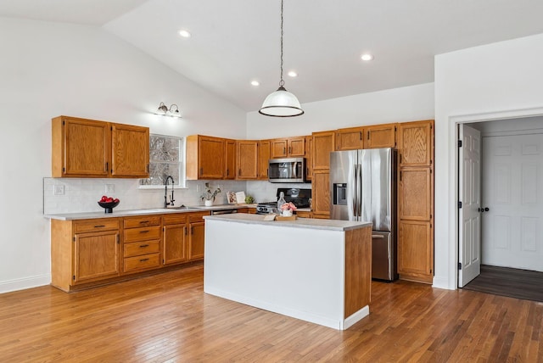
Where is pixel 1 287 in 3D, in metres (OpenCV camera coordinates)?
(-3.17, 1.24, 4.41)

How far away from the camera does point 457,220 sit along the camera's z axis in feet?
15.4

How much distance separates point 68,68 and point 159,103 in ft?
4.60

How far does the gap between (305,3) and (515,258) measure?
16.0 ft

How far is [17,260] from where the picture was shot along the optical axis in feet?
15.0

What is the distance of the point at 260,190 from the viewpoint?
7402 mm

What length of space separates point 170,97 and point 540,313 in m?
5.68

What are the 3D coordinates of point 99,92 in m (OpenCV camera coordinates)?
(-2.43, -1.25, 5.31)

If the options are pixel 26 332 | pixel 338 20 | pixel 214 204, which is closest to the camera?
pixel 26 332

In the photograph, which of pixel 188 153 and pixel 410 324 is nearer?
pixel 410 324

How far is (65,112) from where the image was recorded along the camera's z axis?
4969mm

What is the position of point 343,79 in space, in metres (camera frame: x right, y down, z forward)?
(1.08, -1.54, 5.68)

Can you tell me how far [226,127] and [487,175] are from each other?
15.0 feet

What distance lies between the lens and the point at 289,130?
7070 mm

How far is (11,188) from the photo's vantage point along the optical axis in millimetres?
4520

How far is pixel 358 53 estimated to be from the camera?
4.88 meters

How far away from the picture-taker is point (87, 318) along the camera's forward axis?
361cm

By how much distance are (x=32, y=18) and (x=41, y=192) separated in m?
2.15

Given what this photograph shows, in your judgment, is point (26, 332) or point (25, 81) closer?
point (26, 332)

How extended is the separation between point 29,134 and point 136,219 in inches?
65.4

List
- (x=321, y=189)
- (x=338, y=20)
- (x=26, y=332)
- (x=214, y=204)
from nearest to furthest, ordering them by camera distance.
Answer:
(x=26, y=332), (x=338, y=20), (x=321, y=189), (x=214, y=204)

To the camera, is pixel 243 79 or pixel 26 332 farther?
pixel 243 79

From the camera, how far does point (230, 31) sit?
4887 millimetres
